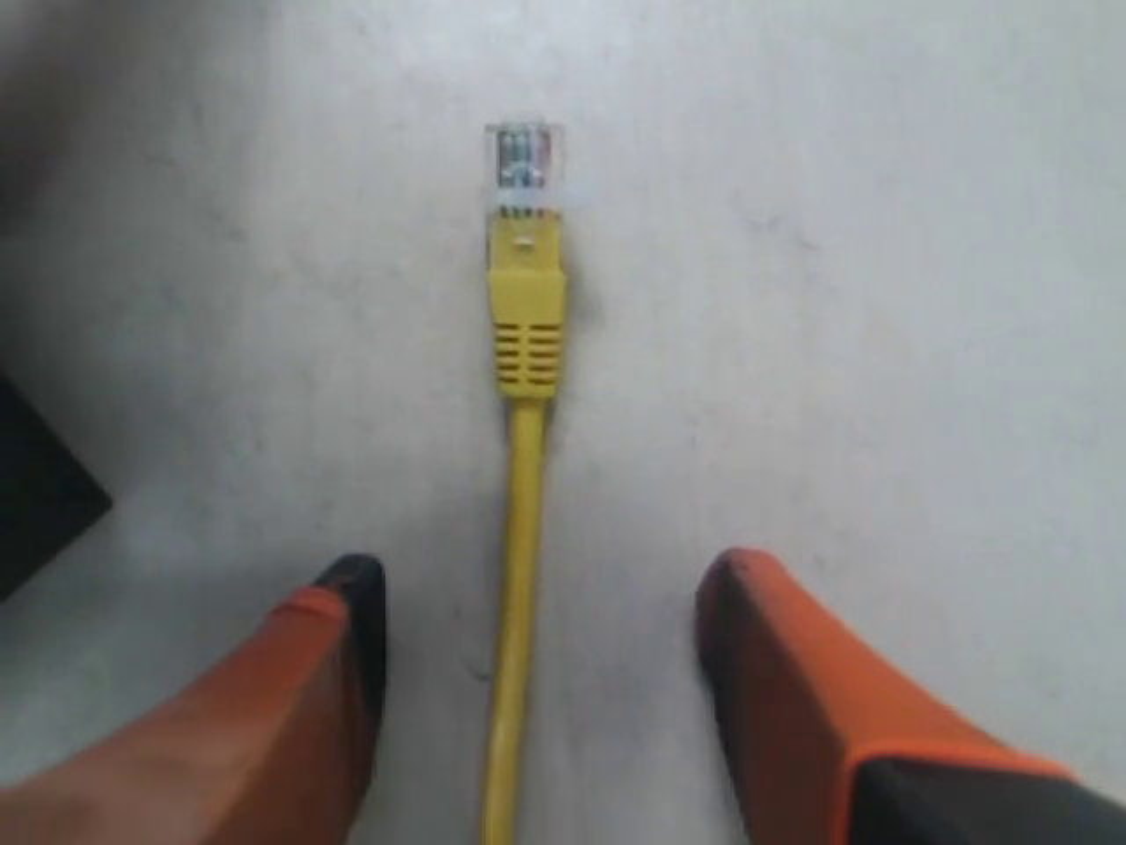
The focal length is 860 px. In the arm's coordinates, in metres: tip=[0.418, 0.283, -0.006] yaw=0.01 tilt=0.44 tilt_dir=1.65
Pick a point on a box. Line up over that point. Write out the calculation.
Box: at (36, 495)
Where the gripper would land: (557, 605)
Error right in the image ~ -0.072 m
Error up in the image ~ 0.016 m
Image right, in the arm's axes = (cos(yaw), sin(yaw)) = (cos(0.01), sin(0.01)) = (1.000, 0.010)
Image up, in the arm's axes = (-sin(yaw), cos(yaw)) = (-0.010, 1.000)
Move = error right * image right + error up * image up = -0.072 * (1.000, 0.010) + 0.016 * (-0.010, 1.000) = (-0.072, 0.015) m
Goal = tip + move = (0.418, 0.283) + (-0.072, 0.015) = (0.346, 0.298) m
Length of the move = sqrt((-0.072)**2 + 0.015**2) = 0.074 m
Lined up before the move (within 0.02 m)? 0.074 >= 0.02, so no
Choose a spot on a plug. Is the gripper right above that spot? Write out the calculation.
Plug: at (523, 162)
Where the gripper would land: (557, 605)
Error right in the image ~ -0.005 m
Error up in the image ~ 0.064 m
Image right, in the arm's axes = (cos(yaw), sin(yaw)) = (cos(0.01), sin(0.01)) = (1.000, 0.010)
Image up, in the arm's axes = (-sin(yaw), cos(yaw)) = (-0.010, 1.000)
Move = error right * image right + error up * image up = -0.005 * (1.000, 0.010) + 0.064 * (-0.010, 1.000) = (-0.006, 0.064) m
Goal = tip + move = (0.418, 0.283) + (-0.006, 0.064) = (0.412, 0.347) m
Length of the move = sqrt((-0.006)**2 + 0.064**2) = 0.064 m
Lined up (within 0.02 m)? 0.064 >= 0.02, so no
